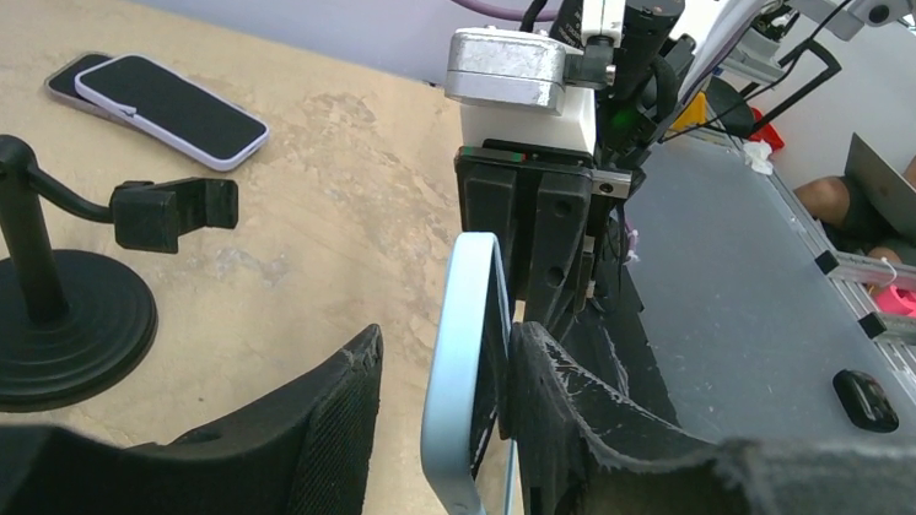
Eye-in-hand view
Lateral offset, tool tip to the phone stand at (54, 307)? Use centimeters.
25.1 to the left

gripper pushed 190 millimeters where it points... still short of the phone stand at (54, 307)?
No.

